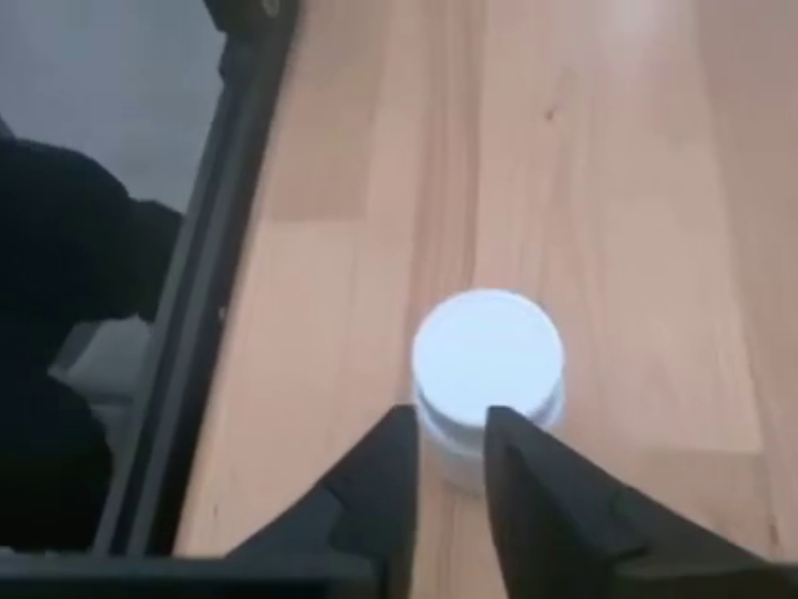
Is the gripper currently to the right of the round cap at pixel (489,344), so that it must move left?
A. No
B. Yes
A
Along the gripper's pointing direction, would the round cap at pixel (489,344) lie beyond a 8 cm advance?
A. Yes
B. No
B
